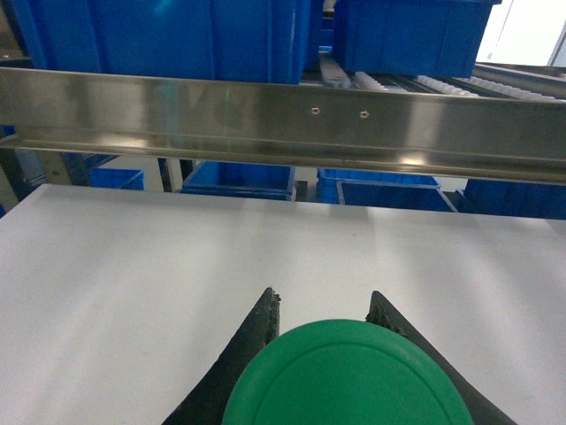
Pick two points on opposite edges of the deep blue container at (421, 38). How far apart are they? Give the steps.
True span: about 34.2 cm
Edge pixels: (334, 38), (481, 38)
Span in the image = 481 - 334 = 147 px
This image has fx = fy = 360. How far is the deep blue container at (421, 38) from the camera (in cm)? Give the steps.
Distance = focal length * true span / span in the image = 360 * 34.2 / 147 = 83.8 cm
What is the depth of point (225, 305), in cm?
38.2
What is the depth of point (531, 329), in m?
0.37
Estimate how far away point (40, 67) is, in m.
0.43
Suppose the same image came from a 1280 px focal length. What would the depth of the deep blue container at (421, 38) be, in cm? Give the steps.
Distance = focal length * true span / span in the image = 1280 * 34.2 / 147 = 297.8 cm
